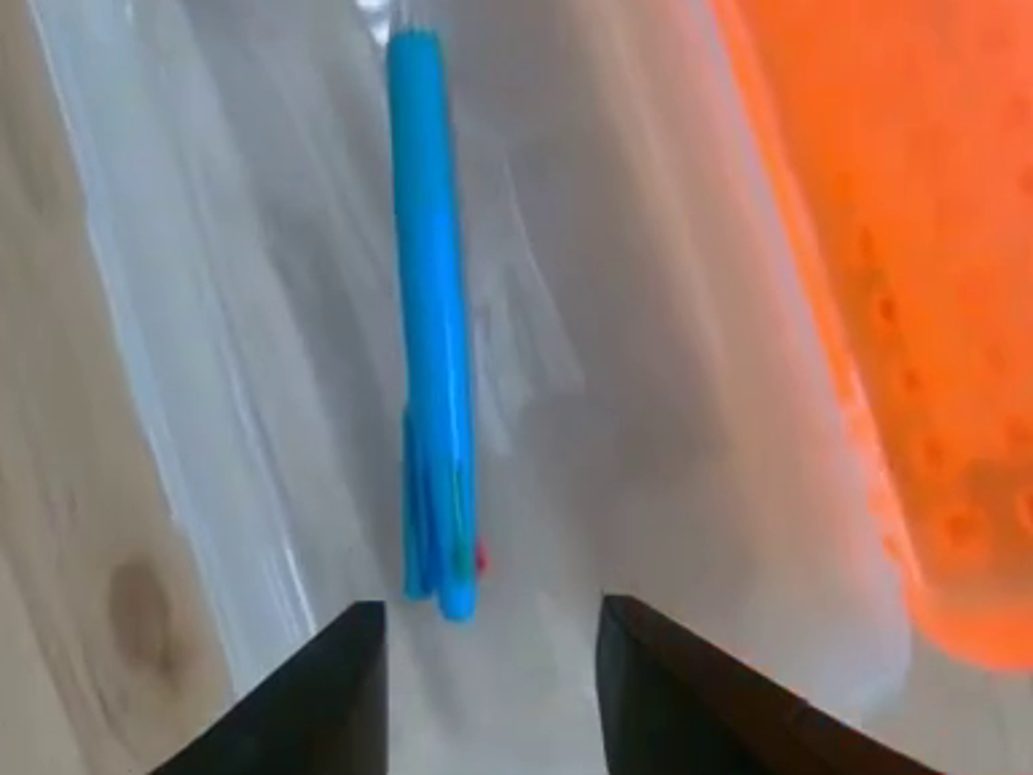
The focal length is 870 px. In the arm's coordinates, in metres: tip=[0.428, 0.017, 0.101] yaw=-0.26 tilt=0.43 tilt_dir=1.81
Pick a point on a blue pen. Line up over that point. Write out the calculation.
Blue pen: at (438, 500)
Spot straight below the gripper: (538, 568)
Offset right in the picture ≈ -0.021 m
Offset up in the picture ≈ 0.016 m
Picture right, in the arm's axes = (cos(yaw), sin(yaw)) = (cos(-0.26), sin(-0.26)) = (0.966, -0.257)
Picture up, in the arm's axes = (-sin(yaw), cos(yaw)) = (0.257, 0.966)
Move = offset right × picture right + offset up × picture up = -0.021 × (0.966, -0.257) + 0.016 × (0.257, 0.966) = (-0.016, 0.021) m
Goal = tip + move = (0.428, 0.017) + (-0.016, 0.021) = (0.412, 0.038) m
Distance to move = √((-0.016)² + 0.021²) = 0.026 m
Lined up already (within 0.02 m)? 0.026 ≥ 0.02, so no
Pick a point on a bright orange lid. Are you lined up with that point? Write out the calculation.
Bright orange lid: at (1007, 135)
Spot straight below the gripper: (538, 568)
Offset right in the picture ≈ 0.100 m
Offset up in the picture ≈ 0.095 m
Picture right, in the arm's axes = (cos(yaw), sin(yaw)) = (cos(-0.26), sin(-0.26)) = (0.966, -0.257)
Picture up, in the arm's axes = (-sin(yaw), cos(yaw)) = (0.257, 0.966)
Move = offset right × picture right + offset up × picture up = 0.100 × (0.966, -0.257) + 0.095 × (0.257, 0.966) = (0.121, 0.066) m
Goal = tip + move = (0.428, 0.017) + (0.121, 0.066) = (0.549, 0.083) m
Distance to move = √(0.121² + 0.066²) = 0.138 m
Lined up (within 0.02 m)? 0.138 ≥ 0.02, so no
